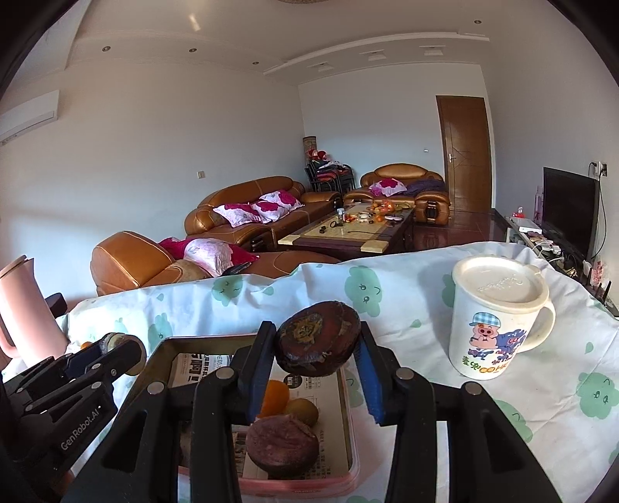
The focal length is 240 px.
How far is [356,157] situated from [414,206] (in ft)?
6.144

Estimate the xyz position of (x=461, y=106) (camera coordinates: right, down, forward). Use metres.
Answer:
(2.549, -2.733, 2.762)

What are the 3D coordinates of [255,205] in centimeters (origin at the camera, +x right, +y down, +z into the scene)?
(-65.2, -71.3, 265.1)

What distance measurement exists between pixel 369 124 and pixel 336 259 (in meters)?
3.402

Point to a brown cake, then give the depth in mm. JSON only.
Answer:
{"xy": [283, 440], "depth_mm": 117}

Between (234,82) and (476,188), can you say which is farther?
(476,188)

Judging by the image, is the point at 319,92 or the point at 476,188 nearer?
the point at 476,188

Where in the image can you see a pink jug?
(23,309)

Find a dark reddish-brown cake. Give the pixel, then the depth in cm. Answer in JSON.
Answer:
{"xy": [317, 338], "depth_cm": 9.9}

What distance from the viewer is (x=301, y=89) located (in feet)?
12.568

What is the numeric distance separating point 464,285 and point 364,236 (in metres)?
1.441

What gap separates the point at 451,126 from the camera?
9.903 ft

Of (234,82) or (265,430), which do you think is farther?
(234,82)

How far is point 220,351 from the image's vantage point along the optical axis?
0.242 m

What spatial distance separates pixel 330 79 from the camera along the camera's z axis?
351.0 cm

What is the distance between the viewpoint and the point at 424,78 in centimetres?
280.2

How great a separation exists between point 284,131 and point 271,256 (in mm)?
3192

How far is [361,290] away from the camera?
27.6cm

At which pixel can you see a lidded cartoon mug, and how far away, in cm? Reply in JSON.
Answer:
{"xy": [499, 317], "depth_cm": 13.5}

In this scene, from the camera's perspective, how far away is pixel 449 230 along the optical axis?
111.61 inches

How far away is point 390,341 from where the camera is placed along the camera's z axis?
24.9 centimetres

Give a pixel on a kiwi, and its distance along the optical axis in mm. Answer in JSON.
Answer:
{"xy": [301, 410], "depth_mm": 164}
